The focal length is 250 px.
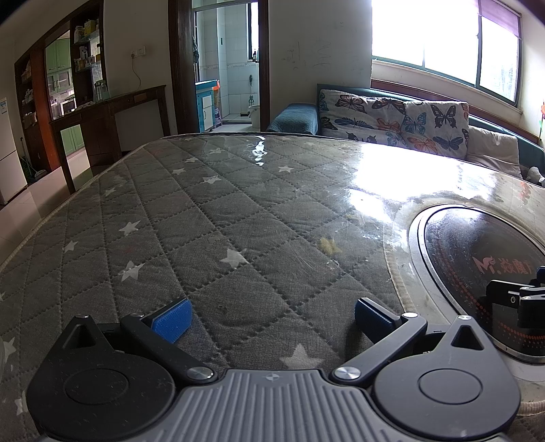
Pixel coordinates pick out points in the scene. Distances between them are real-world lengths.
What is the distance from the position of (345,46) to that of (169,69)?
4.798 ft

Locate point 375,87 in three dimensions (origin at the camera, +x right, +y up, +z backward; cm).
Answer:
(81.2, 118.0, -167.4)

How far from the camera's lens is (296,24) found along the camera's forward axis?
4.562 feet

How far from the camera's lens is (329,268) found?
187 mm

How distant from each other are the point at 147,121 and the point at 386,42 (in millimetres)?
2498

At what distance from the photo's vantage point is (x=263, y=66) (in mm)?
1638

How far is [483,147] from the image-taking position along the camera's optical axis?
4.366 ft

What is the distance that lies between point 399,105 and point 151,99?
1.895 meters

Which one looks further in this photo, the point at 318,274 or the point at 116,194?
the point at 116,194

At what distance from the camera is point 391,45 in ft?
6.050

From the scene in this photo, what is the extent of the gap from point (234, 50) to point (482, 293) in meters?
4.433

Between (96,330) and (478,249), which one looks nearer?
(96,330)

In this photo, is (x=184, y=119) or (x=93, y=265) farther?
(x=184, y=119)

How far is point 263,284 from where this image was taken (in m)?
0.175

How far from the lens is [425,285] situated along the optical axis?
172 millimetres

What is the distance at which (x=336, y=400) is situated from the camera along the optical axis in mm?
46

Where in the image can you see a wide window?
[443, 44]

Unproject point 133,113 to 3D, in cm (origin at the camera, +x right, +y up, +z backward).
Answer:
(-129.4, 110.5, -187.1)
